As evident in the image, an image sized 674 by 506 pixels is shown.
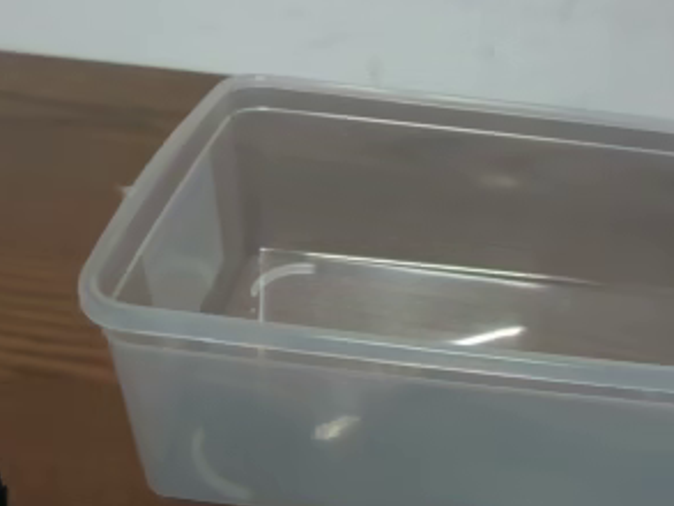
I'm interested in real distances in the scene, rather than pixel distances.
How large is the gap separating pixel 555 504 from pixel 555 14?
407 millimetres

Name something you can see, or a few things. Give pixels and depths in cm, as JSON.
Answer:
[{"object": "container", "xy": [580, 313], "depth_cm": 38.4}]

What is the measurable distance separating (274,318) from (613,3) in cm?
36.4

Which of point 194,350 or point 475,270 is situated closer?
point 194,350

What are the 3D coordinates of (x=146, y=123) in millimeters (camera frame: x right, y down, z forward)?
(-134, -94, 549)

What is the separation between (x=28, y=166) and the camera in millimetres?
490

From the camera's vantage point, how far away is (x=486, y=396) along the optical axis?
0.226m

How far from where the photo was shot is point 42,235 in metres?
0.428

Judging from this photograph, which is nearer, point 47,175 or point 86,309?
point 86,309

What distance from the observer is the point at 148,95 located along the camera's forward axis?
587 mm

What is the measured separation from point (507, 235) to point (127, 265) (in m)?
0.215

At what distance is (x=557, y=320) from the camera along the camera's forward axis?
37.8 centimetres

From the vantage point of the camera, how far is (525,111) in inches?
14.17

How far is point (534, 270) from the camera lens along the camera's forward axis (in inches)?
16.12

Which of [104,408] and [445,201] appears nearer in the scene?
[104,408]

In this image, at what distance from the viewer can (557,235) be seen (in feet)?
1.295

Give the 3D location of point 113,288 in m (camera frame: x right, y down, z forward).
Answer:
(-0.069, 0.011, 0.246)

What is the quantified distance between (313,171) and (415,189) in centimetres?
5.3
